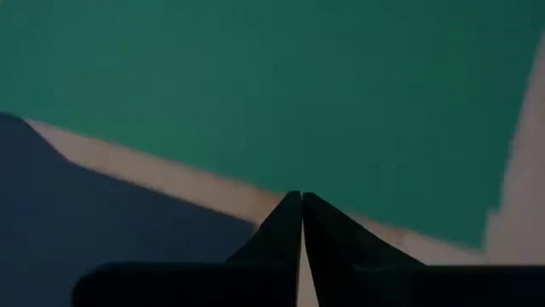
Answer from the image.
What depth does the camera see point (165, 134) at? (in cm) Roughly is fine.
16

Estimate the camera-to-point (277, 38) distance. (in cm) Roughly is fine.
15

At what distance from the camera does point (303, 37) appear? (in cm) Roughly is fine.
15

